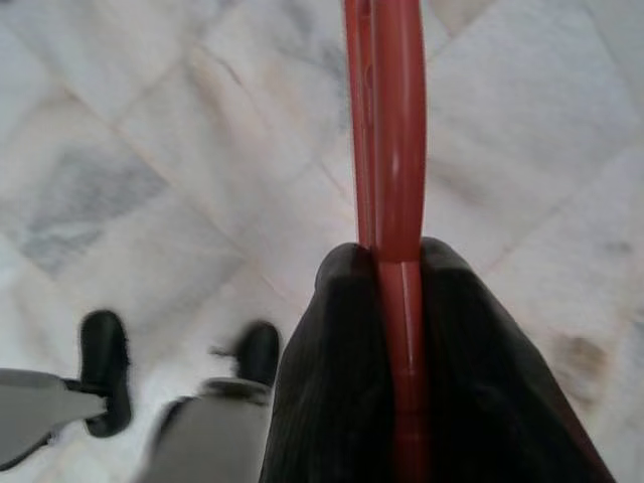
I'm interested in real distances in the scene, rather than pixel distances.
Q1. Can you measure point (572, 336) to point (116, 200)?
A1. about 30.1 inches

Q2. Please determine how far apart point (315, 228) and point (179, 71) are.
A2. about 13.4 inches

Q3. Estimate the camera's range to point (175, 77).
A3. about 26.2 inches

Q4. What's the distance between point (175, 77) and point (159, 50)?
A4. about 2.1 inches

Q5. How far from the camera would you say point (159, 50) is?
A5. about 26.3 inches

